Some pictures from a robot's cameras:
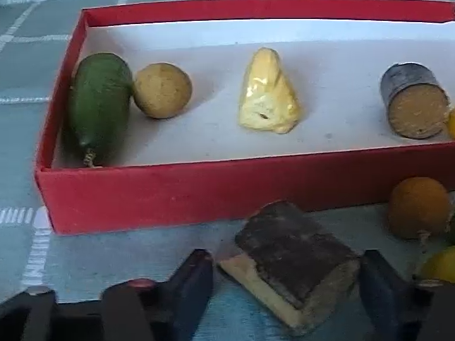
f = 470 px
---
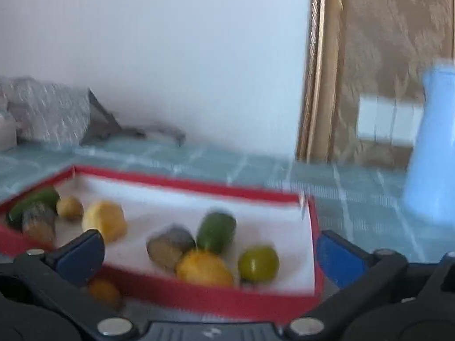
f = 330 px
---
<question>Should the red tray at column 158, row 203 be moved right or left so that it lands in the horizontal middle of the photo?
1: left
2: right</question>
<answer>2</answer>
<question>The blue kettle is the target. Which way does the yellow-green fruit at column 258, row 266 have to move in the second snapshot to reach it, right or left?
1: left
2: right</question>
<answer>2</answer>
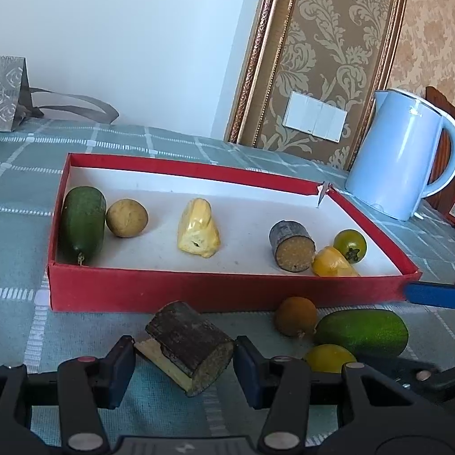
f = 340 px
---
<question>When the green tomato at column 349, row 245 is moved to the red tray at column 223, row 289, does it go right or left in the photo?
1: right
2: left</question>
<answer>2</answer>
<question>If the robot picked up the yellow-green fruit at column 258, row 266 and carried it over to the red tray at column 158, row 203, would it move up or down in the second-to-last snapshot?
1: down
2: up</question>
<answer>2</answer>
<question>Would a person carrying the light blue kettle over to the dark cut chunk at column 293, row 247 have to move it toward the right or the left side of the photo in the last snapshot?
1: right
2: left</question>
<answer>2</answer>
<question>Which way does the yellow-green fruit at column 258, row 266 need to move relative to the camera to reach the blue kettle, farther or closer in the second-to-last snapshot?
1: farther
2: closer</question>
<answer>1</answer>
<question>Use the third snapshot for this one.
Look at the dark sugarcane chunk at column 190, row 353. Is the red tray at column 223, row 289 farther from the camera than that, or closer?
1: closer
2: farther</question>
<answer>2</answer>
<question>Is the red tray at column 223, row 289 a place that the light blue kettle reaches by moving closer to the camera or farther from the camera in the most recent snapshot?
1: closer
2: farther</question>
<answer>1</answer>
